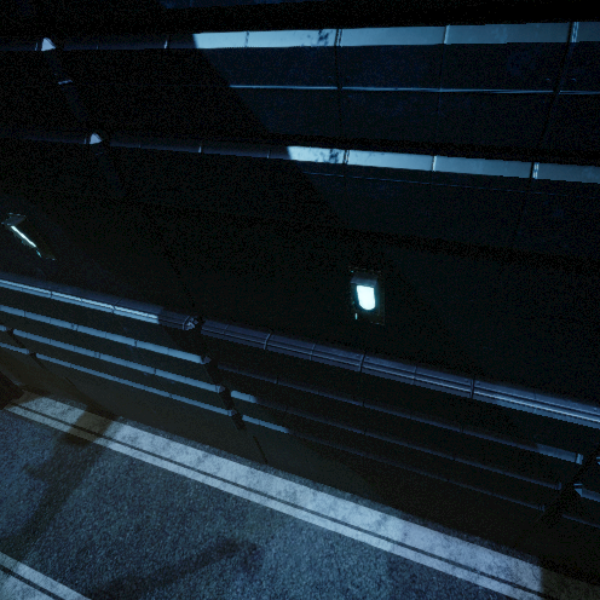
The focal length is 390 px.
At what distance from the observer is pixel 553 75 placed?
2.24 meters

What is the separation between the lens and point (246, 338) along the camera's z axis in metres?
6.20

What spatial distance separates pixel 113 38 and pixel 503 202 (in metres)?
3.66

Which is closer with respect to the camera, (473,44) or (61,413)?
(473,44)

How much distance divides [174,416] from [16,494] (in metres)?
4.82

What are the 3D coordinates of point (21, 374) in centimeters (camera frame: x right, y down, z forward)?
(-873, 227, 1333)

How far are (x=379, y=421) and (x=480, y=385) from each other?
1.92 meters

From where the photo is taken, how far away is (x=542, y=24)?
2.14m

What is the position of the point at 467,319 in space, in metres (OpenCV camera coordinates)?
(1.93, 0.22, 4.32)

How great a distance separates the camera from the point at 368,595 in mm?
8617

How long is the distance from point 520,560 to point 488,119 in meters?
9.74

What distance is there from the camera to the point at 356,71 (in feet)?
8.87

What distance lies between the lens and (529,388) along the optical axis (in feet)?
15.9

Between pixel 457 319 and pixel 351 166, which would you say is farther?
pixel 457 319

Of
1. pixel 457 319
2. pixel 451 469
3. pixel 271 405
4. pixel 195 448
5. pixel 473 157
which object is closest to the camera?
pixel 473 157

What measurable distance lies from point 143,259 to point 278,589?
7698 millimetres

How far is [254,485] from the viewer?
10.6m

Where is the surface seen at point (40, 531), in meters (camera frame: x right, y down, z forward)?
(-6.34, 5.66, 10.73)

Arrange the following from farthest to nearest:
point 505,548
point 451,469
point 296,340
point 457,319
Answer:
1. point 505,548
2. point 451,469
3. point 296,340
4. point 457,319

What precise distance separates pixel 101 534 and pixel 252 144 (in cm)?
1076

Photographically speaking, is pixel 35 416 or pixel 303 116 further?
pixel 35 416

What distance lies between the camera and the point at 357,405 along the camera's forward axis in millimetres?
6253

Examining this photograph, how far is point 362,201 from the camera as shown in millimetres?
3489
